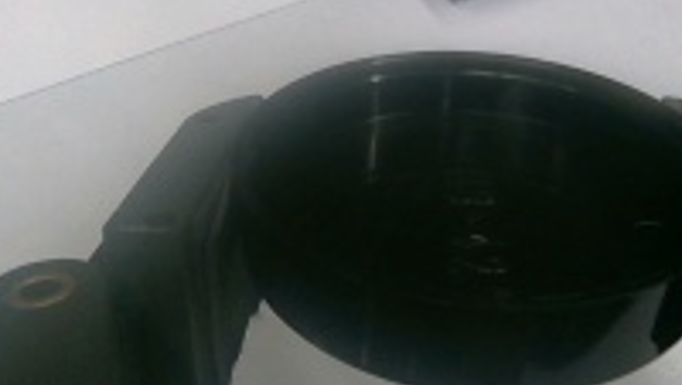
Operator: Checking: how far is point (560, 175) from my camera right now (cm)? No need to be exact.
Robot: 9 cm
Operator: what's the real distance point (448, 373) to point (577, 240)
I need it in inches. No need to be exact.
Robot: 1 in
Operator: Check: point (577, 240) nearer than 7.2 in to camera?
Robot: yes
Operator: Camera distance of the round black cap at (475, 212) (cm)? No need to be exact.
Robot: 9 cm
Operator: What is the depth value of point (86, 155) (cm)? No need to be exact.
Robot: 16 cm
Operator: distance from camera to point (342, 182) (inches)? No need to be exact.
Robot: 3 in
